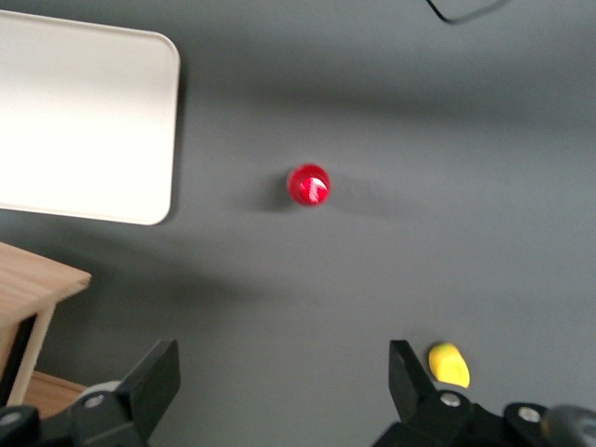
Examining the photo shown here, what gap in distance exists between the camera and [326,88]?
52.8cm

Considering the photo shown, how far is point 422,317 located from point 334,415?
8.95 inches

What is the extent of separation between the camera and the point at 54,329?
0.566 metres

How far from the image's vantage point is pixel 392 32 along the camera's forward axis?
52.1 centimetres

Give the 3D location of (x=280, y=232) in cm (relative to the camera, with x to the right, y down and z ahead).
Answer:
(-3.3, 1.3, 55.8)

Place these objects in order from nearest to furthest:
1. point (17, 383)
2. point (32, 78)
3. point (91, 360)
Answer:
1. point (17, 383)
2. point (32, 78)
3. point (91, 360)

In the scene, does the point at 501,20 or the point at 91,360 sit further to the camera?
the point at 91,360

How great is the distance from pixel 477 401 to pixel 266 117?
1.961 ft

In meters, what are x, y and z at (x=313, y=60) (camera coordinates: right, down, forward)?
(0.016, -0.238, 0.522)

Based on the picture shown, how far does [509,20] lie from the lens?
1.728 ft

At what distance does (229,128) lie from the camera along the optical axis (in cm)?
53.1

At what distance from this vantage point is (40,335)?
35.4 cm

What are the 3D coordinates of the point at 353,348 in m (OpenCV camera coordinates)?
(0.085, 0.207, 0.595)

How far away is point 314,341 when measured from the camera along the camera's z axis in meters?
0.589

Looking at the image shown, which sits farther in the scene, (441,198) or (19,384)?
(441,198)

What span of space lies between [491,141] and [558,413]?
1.793 ft

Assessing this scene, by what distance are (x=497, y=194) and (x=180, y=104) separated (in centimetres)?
50.7

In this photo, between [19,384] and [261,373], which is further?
[261,373]

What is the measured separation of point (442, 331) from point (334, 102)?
1.352 feet

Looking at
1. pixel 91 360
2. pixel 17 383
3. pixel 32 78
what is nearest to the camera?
pixel 17 383

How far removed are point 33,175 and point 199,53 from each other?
305 millimetres

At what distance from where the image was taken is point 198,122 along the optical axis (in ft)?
1.730

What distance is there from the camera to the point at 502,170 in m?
0.561
